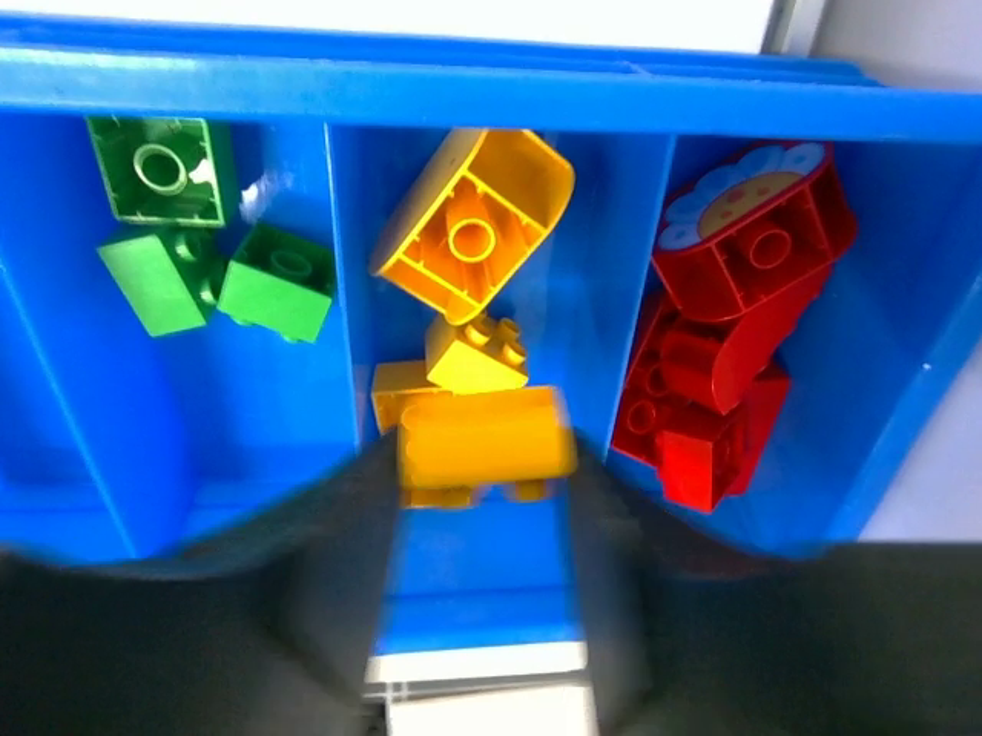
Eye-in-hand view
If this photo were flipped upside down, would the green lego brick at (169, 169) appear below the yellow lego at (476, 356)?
yes

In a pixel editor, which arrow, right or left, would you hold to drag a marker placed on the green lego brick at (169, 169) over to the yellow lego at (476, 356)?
right

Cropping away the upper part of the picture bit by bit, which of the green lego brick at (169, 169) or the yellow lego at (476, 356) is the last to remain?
the yellow lego

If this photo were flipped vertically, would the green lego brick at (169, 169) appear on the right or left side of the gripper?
left

